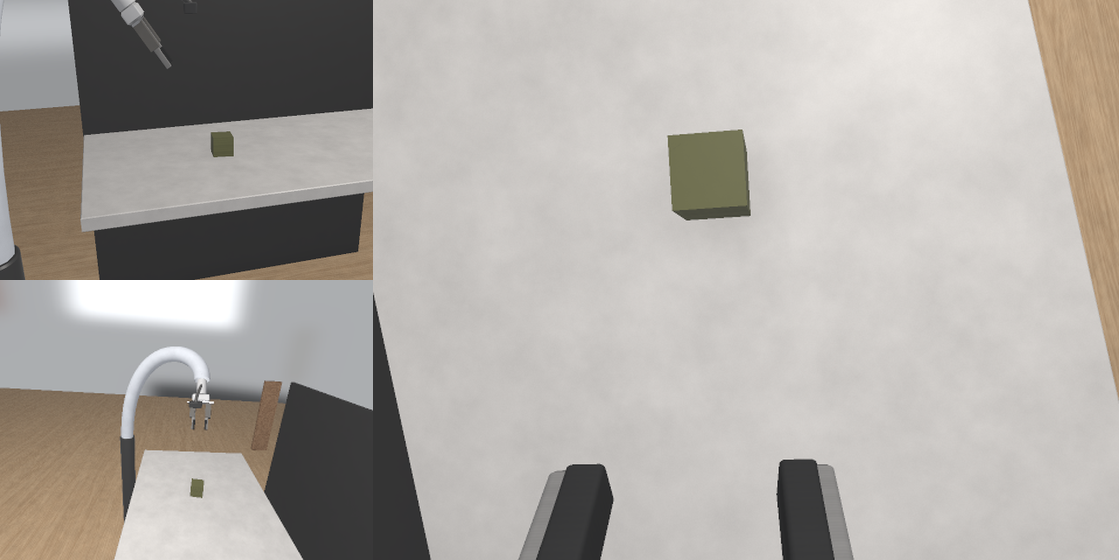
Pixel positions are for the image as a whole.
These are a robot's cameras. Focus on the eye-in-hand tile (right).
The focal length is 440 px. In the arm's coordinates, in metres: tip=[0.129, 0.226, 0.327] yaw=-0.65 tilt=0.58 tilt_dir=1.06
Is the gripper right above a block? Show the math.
Block: at (708, 175)
Where the gripper would land: (746, 343)
Offset right in the picture ≈ -0.022 m
Offset up in the picture ≈ 0.124 m
Picture right, in the arm's axes = (cos(yaw), sin(yaw)) = (cos(-0.65), sin(-0.65)) = (0.796, -0.605)
Picture up, in the arm's axes = (-sin(yaw), cos(yaw)) = (0.605, 0.796)
Move = offset right · picture right + offset up · picture up = -0.022 · (0.796, -0.605) + 0.124 · (0.605, 0.796) = (0.058, 0.112) m
Goal = tip + move = (0.129, 0.226) + (0.058, 0.112) = (0.187, 0.338) m
Length of the move = √(0.058² + 0.112²) = 0.126 m
Lined up (within 0.02 m)? 0.126 ≥ 0.02, so no
